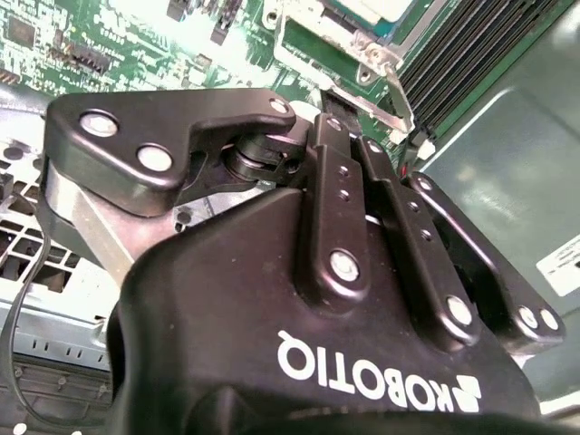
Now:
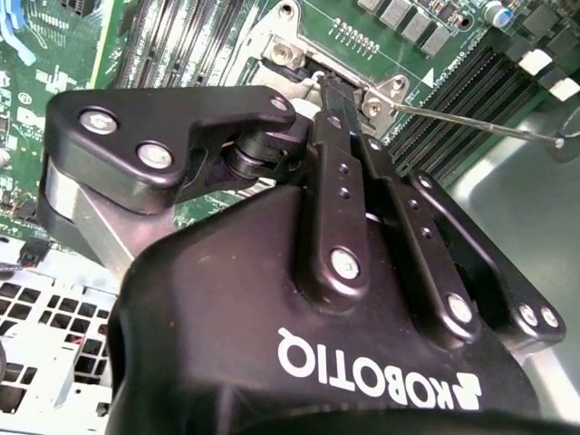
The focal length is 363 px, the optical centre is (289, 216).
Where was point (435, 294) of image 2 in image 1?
on the gripper
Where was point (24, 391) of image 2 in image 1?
[68, 274]
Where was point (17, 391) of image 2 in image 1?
[62, 273]
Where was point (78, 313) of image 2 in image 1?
hidden
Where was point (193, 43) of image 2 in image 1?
out of view
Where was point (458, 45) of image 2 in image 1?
out of view
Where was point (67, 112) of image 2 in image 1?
on the gripper
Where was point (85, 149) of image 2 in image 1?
moved
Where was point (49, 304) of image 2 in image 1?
hidden
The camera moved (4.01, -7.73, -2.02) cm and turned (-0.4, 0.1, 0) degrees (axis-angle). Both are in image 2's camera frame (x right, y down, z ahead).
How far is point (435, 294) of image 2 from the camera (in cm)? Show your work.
In image 1: it moves with the camera, so can't triangulate
Estimated depth: about 6.7 cm
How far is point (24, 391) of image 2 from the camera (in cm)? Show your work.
In image 1: (68, 274)
Lens distortion: small
Corrected for the turn = (68, 274) rotated by (0.4, -0.1, 0) degrees = (67, 271)
Shift in y = 271 - 391 = -120 px
Pixels from centre = 271 - 216 = 55 px
Depth = (focal length * move down - pixels from centre * move ahead) / shift = (363 * (-7.73) - 55 * (-2.02)) / (-120) = (-2805.99 - (-111.1)) / (-120) = -2694.89 / (-120) = 22.5 cm
